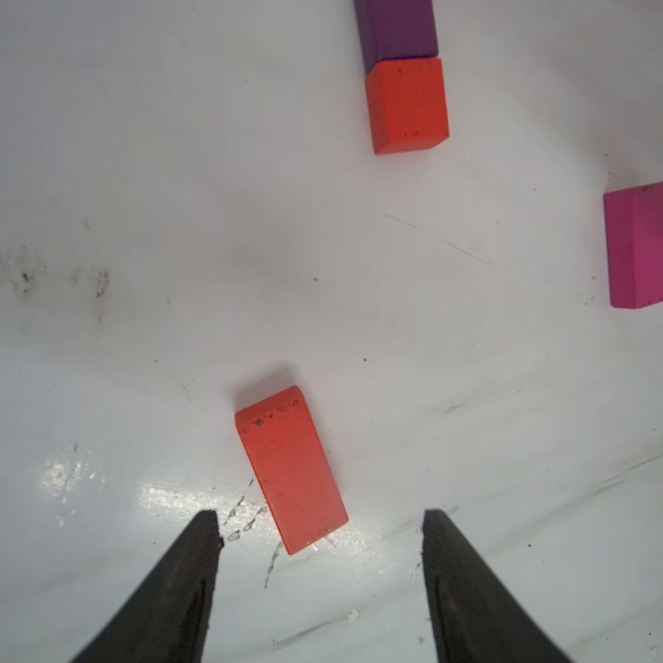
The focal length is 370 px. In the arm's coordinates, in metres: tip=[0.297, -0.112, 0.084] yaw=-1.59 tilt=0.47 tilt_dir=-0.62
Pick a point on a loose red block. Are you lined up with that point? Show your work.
Loose red block: pixel (291, 468)
Going straight down, the gripper lands at: (282, 443)
Error right in the image ≈ 0.003 m
Error up in the image ≈ -0.011 m
Image right, in the arm's axes = (cos(yaw), sin(yaw)) = (cos(-1.59), sin(-1.59)) = (-0.019, -1.000)
Image up, in the arm's axes = (-sin(yaw), cos(yaw)) = (1.000, -0.019)
Move = error right * image right + error up * image up = 0.003 * (-0.019, -1.000) + (-0.011) * (1.000, -0.019) = (-0.011, -0.003) m
New position = tip + move = (0.297, -0.112) + (-0.011, -0.003) = (0.286, -0.115) m
Distance to move = sqrt((-0.011)^2 + (-0.003)^2) = 0.011 m
Lined up (within 0.02 m)? 0.011 < 0.02, so yes
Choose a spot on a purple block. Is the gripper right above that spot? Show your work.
Purple block: pixel (396, 29)
Going straight down, the gripper lands at: (282, 443)
Error right in the image ≈ 0.048 m
Error up in the image ≈ 0.156 m
Image right, in the arm's axes = (cos(yaw), sin(yaw)) = (cos(-1.59), sin(-1.59)) = (-0.019, -1.000)
Image up, in the arm's axes = (-sin(yaw), cos(yaw)) = (1.000, -0.019)
Move = error right * image right + error up * image up = 0.048 * (-0.019, -1.000) + 0.156 * (1.000, -0.019) = (0.155, -0.051) m
New position = tip + move = (0.297, -0.112) + (0.155, -0.051) = (0.452, -0.163) m
Distance to move = sqrt(0.155^2 + (-0.051)^2) = 0.163 m
Lined up (within 0.02 m)? 0.163 >= 0.02, so no
